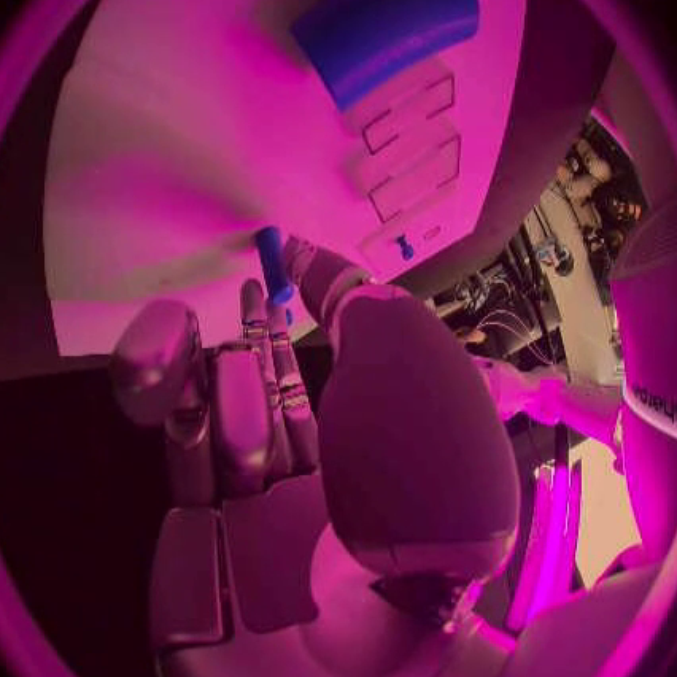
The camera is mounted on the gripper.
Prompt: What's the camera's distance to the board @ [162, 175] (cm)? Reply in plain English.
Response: The depth of the board @ [162, 175] is 6.7 cm.

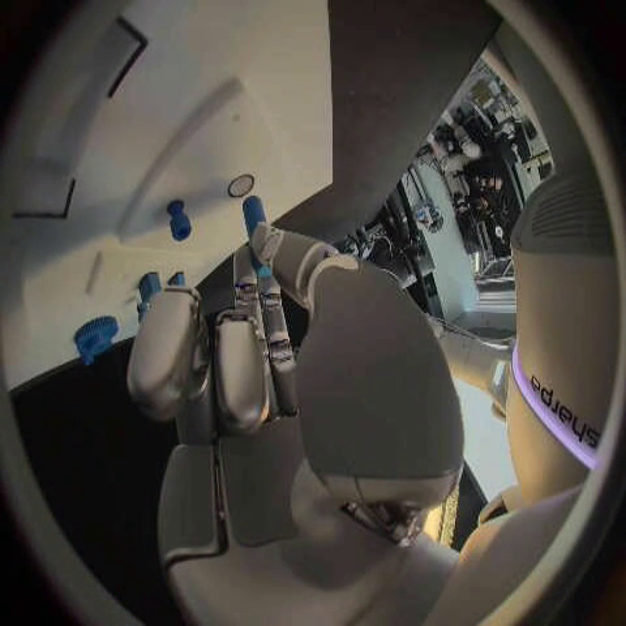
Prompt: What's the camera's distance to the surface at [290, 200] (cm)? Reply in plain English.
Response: The depth of the surface at [290, 200] is 19.1 cm.

